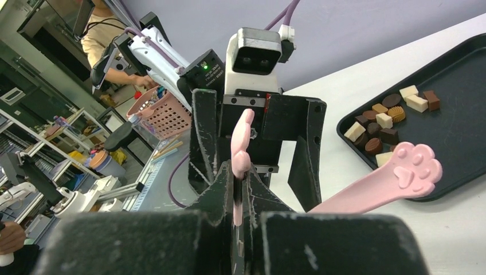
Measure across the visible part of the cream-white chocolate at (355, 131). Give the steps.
True span ≈ 3.4 cm
Endpoints: (348, 139), (361, 125)
Span in the image = √((361 − 348)² + (139 − 125)²) = 19 px
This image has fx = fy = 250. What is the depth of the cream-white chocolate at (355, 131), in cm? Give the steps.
Depth = focal length × true span / span in the image = 250 × 3.4 / 19 = 44.7 cm
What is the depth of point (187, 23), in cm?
72.3
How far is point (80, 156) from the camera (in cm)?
373.5
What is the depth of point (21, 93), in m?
3.995
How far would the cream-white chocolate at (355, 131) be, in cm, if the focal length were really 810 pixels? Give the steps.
Depth = focal length × true span / span in the image = 810 × 3.4 / 19 = 144.9 cm
